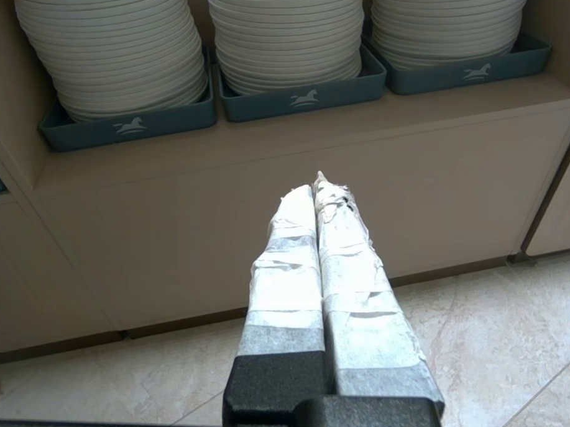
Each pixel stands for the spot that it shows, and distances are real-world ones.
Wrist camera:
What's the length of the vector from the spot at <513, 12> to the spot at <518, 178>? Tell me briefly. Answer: My estimate is 262 mm.
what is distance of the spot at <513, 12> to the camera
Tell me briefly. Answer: Looks like 602 mm.
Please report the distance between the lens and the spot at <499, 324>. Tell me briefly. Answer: I'd say 769 mm.
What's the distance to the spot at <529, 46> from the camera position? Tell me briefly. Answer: The depth is 649 mm.
